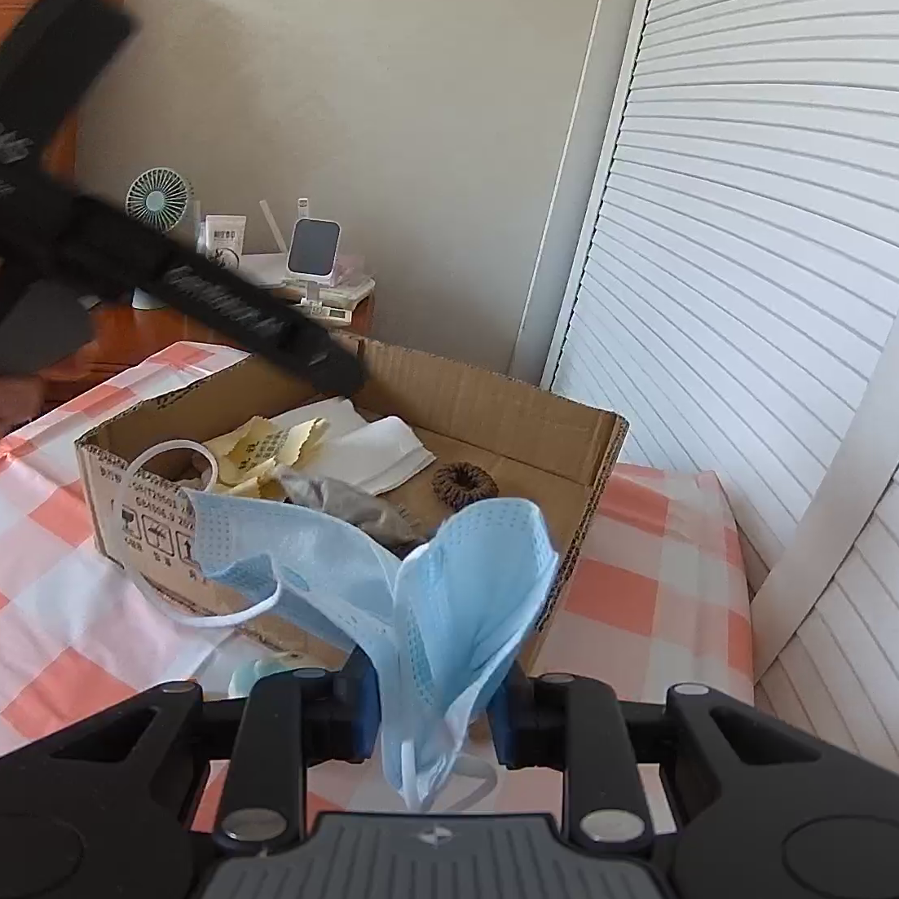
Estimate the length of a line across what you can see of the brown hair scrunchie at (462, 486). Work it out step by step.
Actual size ≈ 4.1 cm
Opposite edges: (433, 493), (489, 474)
Size in the image = sqrt((489 - 433)^2 + (493 - 474)^2) = 59 px
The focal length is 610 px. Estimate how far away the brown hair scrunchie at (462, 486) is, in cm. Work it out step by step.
Depth = focal length * actual size / size in the image = 610 * 4.1 / 59 = 42.4 cm
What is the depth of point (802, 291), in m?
0.411
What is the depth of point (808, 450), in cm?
40.4
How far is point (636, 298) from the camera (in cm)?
74.2
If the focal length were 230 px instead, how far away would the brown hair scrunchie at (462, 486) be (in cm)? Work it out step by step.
Depth = focal length * actual size / size in the image = 230 * 4.1 / 59 = 16.0 cm
